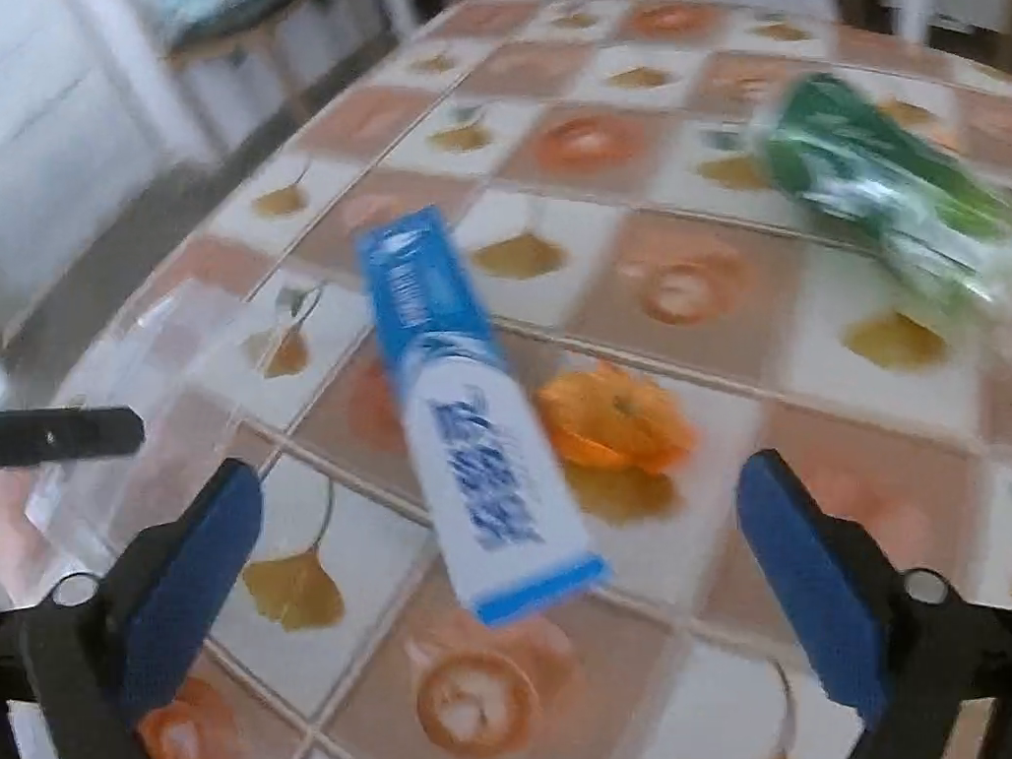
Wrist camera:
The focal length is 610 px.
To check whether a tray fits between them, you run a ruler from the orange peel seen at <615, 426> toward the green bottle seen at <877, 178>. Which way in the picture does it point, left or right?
Right
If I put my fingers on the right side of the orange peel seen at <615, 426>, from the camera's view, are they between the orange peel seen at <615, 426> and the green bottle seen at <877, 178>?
Yes
